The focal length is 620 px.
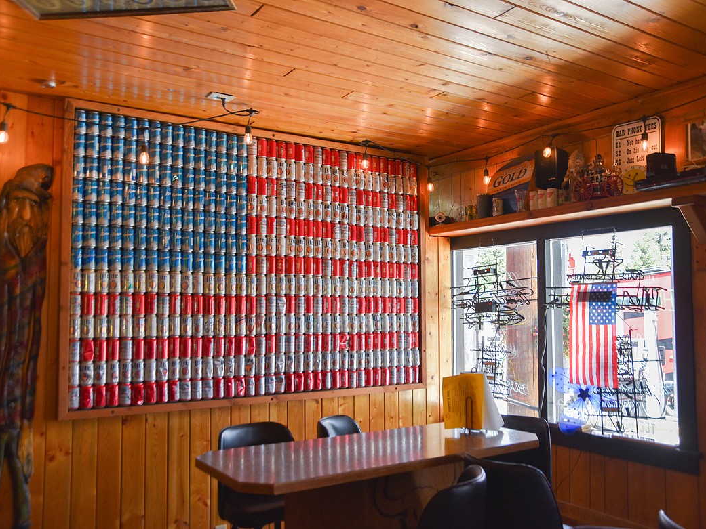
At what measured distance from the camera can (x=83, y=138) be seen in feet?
12.6

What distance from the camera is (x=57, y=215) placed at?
3777 millimetres

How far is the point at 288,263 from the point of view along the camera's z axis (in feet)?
14.7

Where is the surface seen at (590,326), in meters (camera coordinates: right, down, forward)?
(1.55, 0.40, 4.03)

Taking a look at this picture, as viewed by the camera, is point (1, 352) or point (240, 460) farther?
point (1, 352)

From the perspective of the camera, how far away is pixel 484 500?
2290mm

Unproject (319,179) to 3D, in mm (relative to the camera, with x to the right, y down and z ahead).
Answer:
(-248, -634, 4672)

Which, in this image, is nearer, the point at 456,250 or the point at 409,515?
the point at 409,515

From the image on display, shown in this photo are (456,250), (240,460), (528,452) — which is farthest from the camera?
(456,250)

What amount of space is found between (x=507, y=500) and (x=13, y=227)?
9.89 ft

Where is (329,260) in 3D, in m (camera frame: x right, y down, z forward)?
(-0.18, -0.03, 4.65)

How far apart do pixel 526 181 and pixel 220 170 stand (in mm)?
2164

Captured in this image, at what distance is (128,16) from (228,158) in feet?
5.97

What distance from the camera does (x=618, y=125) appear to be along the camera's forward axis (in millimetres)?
3890

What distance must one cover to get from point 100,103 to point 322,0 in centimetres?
195

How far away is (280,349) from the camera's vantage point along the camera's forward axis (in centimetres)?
442

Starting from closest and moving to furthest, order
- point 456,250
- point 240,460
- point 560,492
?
point 240,460, point 560,492, point 456,250

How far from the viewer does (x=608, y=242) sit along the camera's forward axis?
3.99m

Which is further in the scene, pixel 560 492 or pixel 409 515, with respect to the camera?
pixel 560 492

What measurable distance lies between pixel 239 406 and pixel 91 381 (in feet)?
3.23

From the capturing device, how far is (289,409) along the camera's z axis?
4.49 m

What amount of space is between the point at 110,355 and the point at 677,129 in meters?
3.63

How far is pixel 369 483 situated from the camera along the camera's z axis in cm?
272
